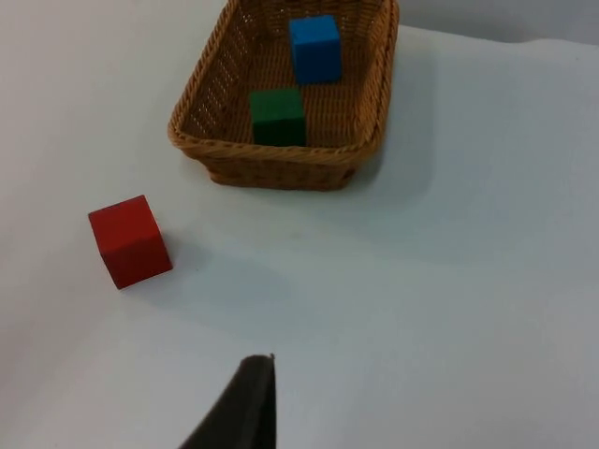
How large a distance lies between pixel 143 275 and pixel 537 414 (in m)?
0.32

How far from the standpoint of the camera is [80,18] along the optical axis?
783 millimetres

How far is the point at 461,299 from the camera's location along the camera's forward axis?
0.46 m

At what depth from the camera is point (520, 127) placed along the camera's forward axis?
589 mm

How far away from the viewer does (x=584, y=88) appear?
2.055 feet

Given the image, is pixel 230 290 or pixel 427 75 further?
pixel 427 75

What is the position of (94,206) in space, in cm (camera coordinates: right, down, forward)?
(-19.5, -3.3, 54.8)

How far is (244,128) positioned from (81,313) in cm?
24.9

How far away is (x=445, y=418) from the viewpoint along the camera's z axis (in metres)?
0.40

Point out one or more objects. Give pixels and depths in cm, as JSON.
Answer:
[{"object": "red cube", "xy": [129, 239], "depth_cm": 45.6}, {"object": "basket", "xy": [282, 170], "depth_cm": 51.5}]

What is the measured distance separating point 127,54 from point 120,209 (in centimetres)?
32.2

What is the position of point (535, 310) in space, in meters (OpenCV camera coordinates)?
(0.185, 0.054, 0.448)

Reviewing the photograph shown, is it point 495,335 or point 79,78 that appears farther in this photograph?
point 79,78

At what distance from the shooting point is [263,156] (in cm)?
48.7

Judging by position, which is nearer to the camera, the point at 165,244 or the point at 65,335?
the point at 65,335

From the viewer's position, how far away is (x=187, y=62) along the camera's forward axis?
700 millimetres

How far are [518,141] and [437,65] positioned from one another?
0.15 m

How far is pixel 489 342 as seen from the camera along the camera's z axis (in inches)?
16.99
